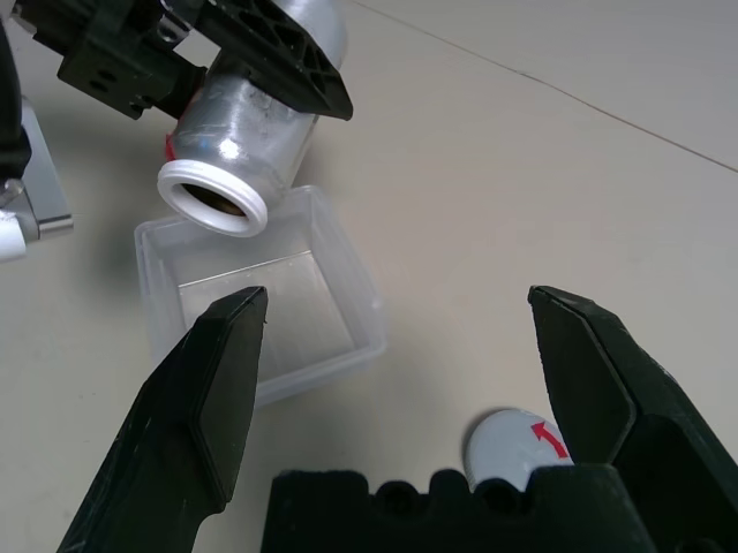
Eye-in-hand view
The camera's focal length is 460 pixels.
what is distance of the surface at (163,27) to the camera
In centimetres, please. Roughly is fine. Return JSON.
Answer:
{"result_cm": 16}
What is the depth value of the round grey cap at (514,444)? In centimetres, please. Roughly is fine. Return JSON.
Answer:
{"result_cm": 20}
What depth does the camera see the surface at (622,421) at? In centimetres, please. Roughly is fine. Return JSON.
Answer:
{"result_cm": 8}
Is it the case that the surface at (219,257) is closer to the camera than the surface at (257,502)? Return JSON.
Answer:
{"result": false}
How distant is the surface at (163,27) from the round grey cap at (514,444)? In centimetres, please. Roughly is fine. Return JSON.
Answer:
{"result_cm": 22}
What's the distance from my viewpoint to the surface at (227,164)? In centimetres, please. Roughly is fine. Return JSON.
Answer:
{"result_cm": 18}
